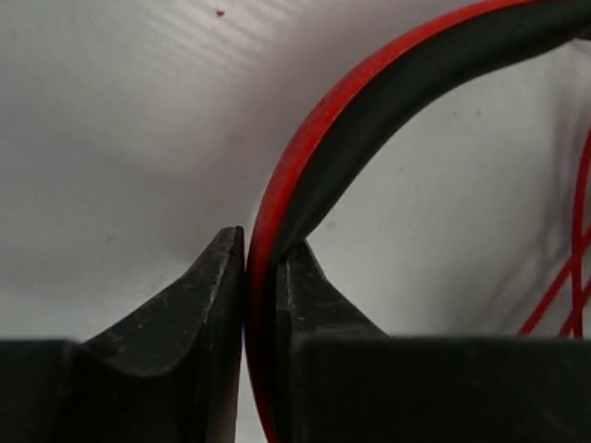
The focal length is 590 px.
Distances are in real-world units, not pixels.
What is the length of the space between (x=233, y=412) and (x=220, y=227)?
0.08 metres

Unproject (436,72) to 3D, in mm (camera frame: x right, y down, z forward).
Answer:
(29, -31, 120)

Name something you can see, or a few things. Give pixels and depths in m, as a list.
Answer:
- headband (417, 54): 0.118 m

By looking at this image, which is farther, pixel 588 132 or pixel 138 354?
pixel 588 132

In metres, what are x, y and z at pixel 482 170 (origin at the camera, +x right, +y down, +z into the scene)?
(0.061, -0.017, 0.191)

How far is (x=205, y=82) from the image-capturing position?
154 millimetres

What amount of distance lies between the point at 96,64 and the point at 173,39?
0.02 m

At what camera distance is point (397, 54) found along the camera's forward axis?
0.12 metres

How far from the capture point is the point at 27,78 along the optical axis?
14.0 centimetres

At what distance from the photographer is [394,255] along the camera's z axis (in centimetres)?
19.2

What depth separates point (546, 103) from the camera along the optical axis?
0.19 metres

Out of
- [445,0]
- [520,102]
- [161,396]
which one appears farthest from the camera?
[520,102]

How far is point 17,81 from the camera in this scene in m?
0.14

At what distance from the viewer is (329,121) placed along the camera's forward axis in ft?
0.38

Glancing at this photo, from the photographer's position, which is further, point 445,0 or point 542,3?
point 445,0

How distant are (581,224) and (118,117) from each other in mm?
162

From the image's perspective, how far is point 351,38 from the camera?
0.531 feet

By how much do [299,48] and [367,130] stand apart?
51 millimetres
